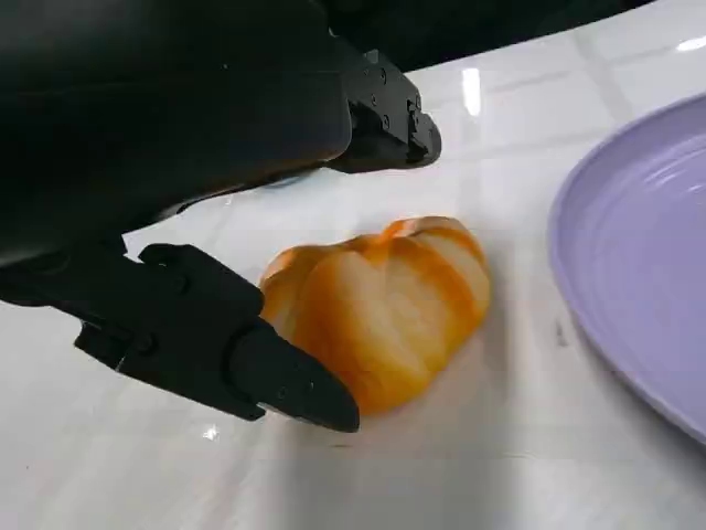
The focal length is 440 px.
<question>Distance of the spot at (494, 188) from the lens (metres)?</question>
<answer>about 0.254 m</answer>
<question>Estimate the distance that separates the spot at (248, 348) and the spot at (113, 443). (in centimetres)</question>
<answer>about 15.6 cm</answer>
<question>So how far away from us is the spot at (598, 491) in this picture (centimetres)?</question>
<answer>about 12.7 cm</answer>
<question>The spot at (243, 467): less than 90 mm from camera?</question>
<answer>no</answer>
